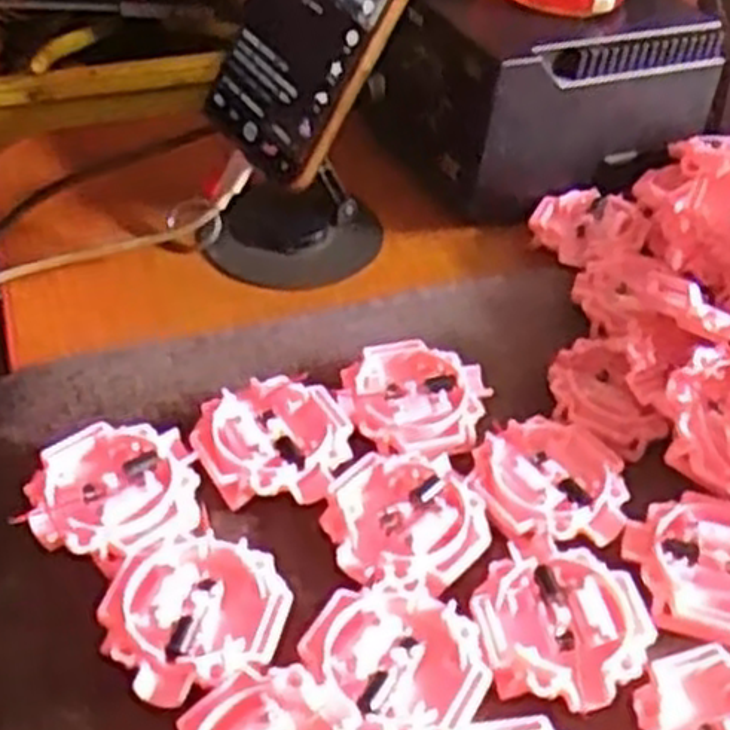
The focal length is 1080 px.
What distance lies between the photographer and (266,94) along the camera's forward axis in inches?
17.36

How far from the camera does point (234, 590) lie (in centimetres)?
33.8

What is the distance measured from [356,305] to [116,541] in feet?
0.51

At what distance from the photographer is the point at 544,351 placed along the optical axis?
43.6cm

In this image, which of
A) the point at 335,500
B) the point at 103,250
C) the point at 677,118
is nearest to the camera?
the point at 335,500

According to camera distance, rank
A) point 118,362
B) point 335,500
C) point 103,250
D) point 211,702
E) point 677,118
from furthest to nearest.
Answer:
point 677,118 → point 103,250 → point 118,362 → point 335,500 → point 211,702

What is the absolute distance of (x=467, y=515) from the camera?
362mm

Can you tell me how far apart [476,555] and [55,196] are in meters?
0.26

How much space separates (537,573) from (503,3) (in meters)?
0.27

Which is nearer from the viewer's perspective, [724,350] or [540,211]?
[724,350]

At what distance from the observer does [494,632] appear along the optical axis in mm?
336

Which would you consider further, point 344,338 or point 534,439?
point 344,338

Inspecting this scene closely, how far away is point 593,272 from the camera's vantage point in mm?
465

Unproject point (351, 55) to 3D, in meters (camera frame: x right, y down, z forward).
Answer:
(-0.005, -0.118, 0.402)

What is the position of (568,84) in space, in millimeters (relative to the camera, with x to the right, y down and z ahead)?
(91, -126, 472)

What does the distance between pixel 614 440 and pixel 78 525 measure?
0.19 metres

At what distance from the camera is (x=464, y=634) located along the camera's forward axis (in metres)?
0.33

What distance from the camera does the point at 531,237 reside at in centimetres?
50.0

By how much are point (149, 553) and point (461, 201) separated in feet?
0.77

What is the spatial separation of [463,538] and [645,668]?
68mm

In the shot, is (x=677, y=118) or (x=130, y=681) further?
(x=677, y=118)

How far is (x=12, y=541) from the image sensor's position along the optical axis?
360mm

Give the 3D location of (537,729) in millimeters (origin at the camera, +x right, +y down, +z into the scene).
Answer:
(49, 102, 309)
